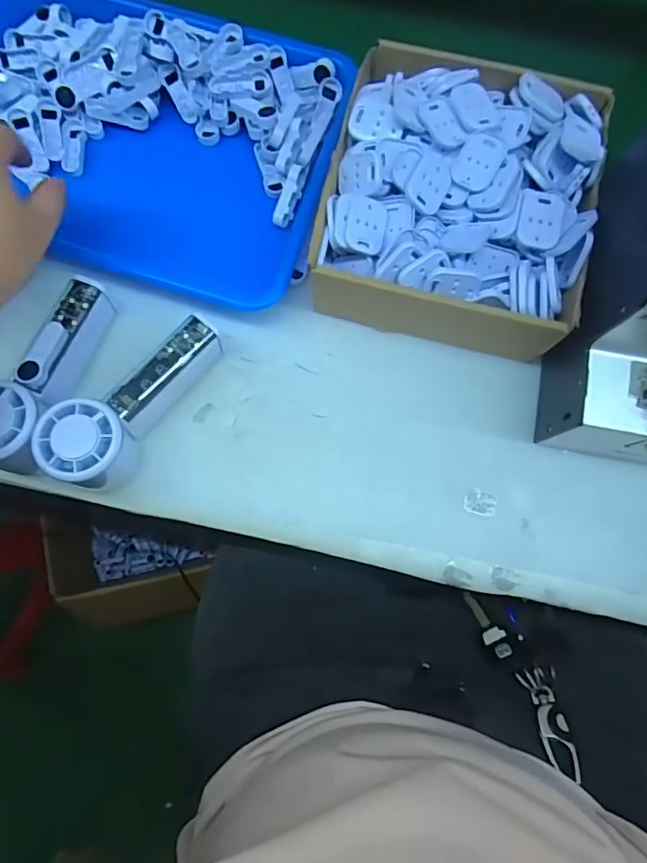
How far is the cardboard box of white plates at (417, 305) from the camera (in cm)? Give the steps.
Opposite edges: (490, 60), (427, 340)
Actual size: about 22.1 cm
Size in pixels = sqrt((490 - 427)^2 + (340 - 60)^2) = 287 px
Focal length: about 500 px
Depth = focal length * actual size / size in pixels = 500 * 22.1 / 287 = 38.5 cm
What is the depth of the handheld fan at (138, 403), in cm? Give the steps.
Opposite edges: (37, 465), (221, 345)
Actual size: about 16.4 cm
Size in pixels = sqrt((221 - 37)^2 + (465 - 345)^2) = 220 px
Depth = focal length * actual size / size in pixels = 500 * 16.4 / 220 = 37.3 cm
